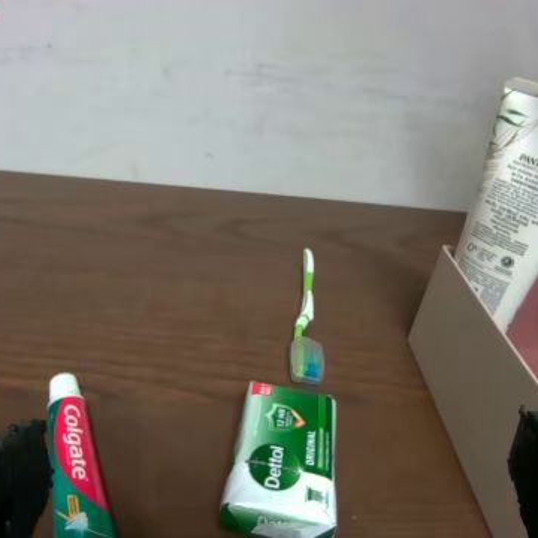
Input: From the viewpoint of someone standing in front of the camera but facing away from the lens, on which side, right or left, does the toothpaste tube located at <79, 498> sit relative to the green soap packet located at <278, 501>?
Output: Left
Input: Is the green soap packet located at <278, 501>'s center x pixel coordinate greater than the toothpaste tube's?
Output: Yes
